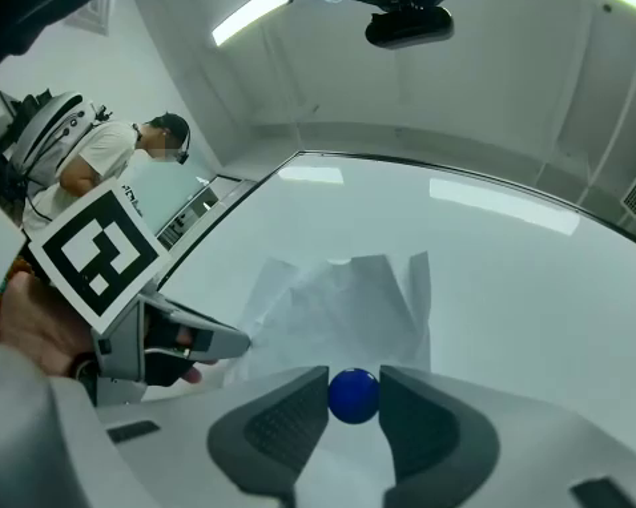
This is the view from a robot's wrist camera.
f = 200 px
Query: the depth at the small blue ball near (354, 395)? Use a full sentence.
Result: The small blue ball near (354, 395) appears at a camera distance of 0.10 meters.
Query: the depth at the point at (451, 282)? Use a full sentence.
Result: The point at (451, 282) appears at a camera distance of 0.18 meters.
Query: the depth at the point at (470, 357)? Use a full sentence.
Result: The point at (470, 357) appears at a camera distance of 0.13 meters.
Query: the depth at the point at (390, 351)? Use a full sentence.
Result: The point at (390, 351) appears at a camera distance of 0.16 meters.
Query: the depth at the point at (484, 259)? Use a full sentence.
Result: The point at (484, 259) appears at a camera distance of 0.18 meters.
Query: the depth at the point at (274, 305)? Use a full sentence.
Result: The point at (274, 305) appears at a camera distance of 0.23 meters.
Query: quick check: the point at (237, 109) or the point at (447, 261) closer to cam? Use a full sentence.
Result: Looking at the point at (237, 109) and the point at (447, 261), what sits nearer the lens is the point at (447, 261).
